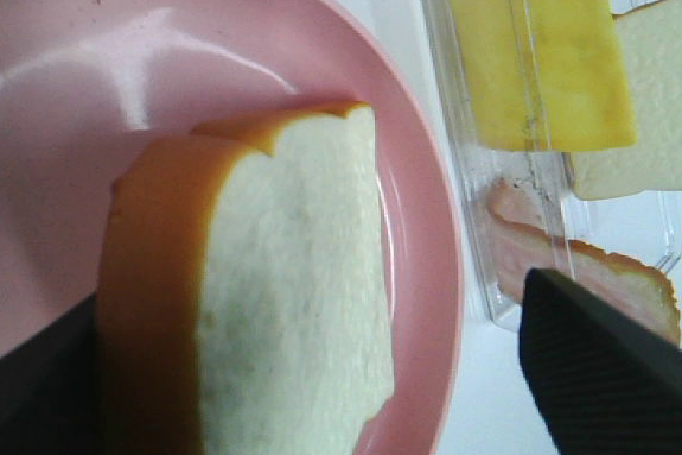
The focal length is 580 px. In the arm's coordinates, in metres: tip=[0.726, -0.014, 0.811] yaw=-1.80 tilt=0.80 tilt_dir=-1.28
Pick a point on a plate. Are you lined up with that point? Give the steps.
Plate: at (100, 43)
Where the gripper would land, going straight down: (158, 263)
Gap right in the image ≈ -0.019 m
Gap up in the image ≈ 0.062 m
Image right, in the arm's axes = (cos(yaw), sin(yaw)) = (cos(-1.80), sin(-1.80)) = (-0.227, -0.974)
Image up, in the arm's axes = (-sin(yaw), cos(yaw)) = (0.974, -0.227)
Move = gap right * image right + gap up * image up = -0.019 * (-0.227, -0.974) + 0.062 * (0.974, -0.227) = (0.065, 0.004) m
New position = tip + move = (0.726, -0.014) + (0.065, 0.004) = (0.791, -0.010) m
Distance to move = sqrt(0.065^2 + 0.004^2) = 0.065 m
Lined up (within 0.02 m)? 0.065 >= 0.02, so no
